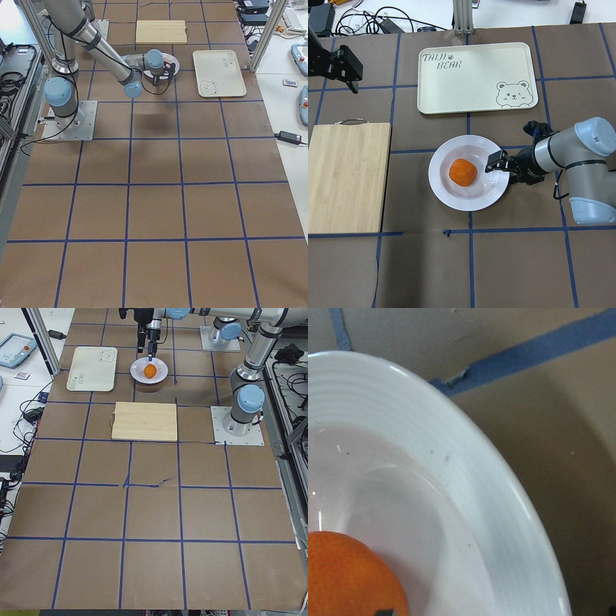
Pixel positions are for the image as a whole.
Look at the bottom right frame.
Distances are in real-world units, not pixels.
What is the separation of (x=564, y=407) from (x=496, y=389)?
30 millimetres

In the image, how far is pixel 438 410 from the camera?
0.139 meters

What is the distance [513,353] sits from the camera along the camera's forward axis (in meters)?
0.156

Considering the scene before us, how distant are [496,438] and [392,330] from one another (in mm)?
74

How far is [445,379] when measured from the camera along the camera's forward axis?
17.7 centimetres

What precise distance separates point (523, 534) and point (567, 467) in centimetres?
3.7

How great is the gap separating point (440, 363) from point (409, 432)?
0.042m

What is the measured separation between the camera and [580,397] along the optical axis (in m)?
0.144

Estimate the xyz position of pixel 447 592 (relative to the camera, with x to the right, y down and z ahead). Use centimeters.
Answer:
(-0.7, 6.2, 18.6)

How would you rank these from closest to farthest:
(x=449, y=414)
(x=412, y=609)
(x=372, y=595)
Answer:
(x=449, y=414) < (x=372, y=595) < (x=412, y=609)

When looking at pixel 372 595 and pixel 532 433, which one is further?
pixel 372 595

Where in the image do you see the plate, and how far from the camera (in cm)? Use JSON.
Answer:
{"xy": [478, 496], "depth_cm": 13.8}

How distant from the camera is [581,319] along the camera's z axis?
0.140 metres

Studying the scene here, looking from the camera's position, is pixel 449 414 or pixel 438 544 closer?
pixel 449 414

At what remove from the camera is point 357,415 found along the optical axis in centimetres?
16.8

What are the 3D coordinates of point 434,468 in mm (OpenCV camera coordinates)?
(-10, 2, 148)

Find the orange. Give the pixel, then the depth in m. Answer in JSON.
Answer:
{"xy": [318, 606], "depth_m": 0.166}

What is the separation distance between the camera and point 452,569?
181 mm

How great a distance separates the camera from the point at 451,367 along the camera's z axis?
174 mm
